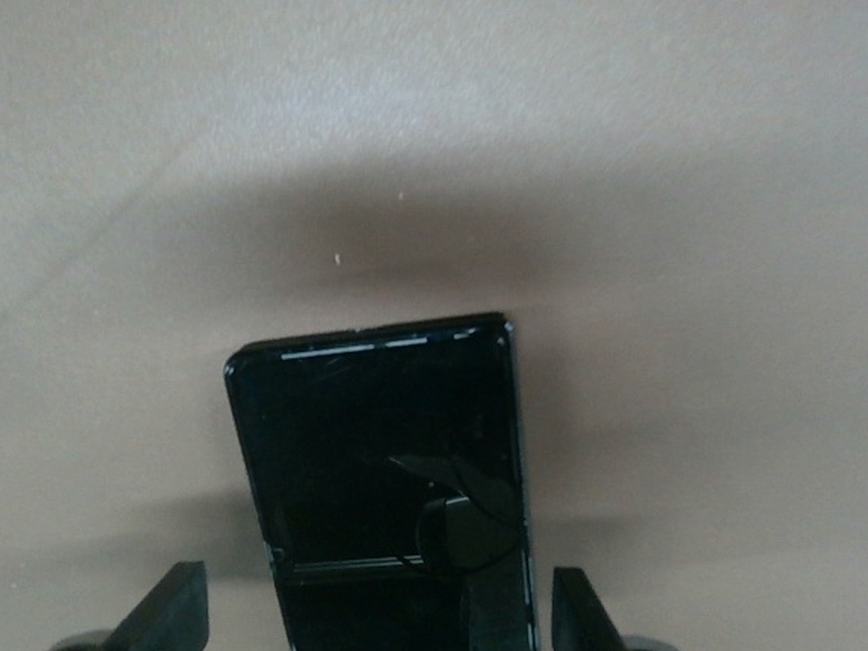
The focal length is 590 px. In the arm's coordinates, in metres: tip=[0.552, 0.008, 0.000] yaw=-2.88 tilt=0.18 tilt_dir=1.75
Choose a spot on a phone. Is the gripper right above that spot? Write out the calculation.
Phone: pixel (390, 501)
Going straight down, the gripper lands at: (385, 580)
Gap right in the picture ≈ 0.002 m
Gap up in the picture ≈ 0.027 m
Picture right, in the arm's axes = (cos(yaw), sin(yaw)) = (cos(-2.88), sin(-2.88)) = (-0.966, -0.259)
Picture up, in the arm's axes = (-sin(yaw), cos(yaw)) = (0.259, -0.966)
Move = gap right * picture right + gap up * picture up = 0.002 * (-0.966, -0.259) + 0.027 * (0.259, -0.966) = (0.005, -0.027) m
Goal = tip + move = (0.552, 0.008) + (0.005, -0.027) = (0.557, -0.019) m
Distance to move = sqrt(0.005^2 + (-0.027)^2) = 0.027 m
Lined up (within 0.02 m)? 0.027 >= 0.02, so no
